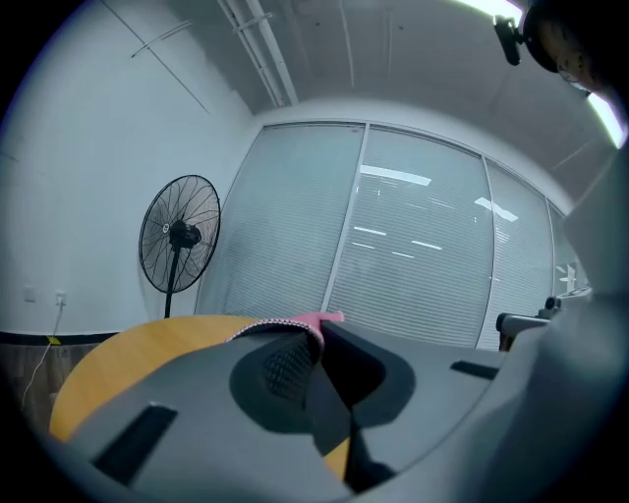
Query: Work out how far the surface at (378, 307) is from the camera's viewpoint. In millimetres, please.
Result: 783 mm
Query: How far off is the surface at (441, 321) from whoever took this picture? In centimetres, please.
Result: 68.2 cm
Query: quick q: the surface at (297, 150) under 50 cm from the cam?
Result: no
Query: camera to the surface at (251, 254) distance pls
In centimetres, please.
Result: 100.6 cm
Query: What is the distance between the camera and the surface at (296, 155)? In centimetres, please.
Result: 108.0 cm
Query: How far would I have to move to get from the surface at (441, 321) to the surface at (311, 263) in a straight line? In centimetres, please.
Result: 88.8 cm
